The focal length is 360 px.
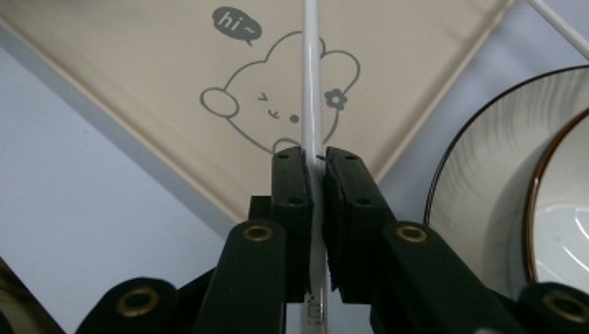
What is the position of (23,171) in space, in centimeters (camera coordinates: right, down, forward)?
(-13.3, 0.2, 17.0)

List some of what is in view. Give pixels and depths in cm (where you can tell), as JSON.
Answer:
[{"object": "tray", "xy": [99, 41], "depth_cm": 19.4}, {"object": "white chopstick", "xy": [311, 66]}]

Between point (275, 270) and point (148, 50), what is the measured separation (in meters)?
0.172

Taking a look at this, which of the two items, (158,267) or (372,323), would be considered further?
(158,267)

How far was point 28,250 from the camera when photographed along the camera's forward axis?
0.515 ft

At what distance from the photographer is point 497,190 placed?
0.553 ft

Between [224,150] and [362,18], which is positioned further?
[362,18]

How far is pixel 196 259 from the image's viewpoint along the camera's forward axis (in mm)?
156

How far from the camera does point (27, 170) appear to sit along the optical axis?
6.70 inches

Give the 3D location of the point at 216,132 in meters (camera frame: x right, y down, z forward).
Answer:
(-0.039, -0.017, 0.175)

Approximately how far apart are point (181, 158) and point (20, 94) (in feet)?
0.327

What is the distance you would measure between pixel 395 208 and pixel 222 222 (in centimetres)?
7.9

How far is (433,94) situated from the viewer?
0.603ft

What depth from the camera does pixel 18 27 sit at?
197mm

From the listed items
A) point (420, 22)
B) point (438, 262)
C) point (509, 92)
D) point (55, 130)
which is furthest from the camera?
point (420, 22)

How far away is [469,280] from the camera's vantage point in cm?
5.9

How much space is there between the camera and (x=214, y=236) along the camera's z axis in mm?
159
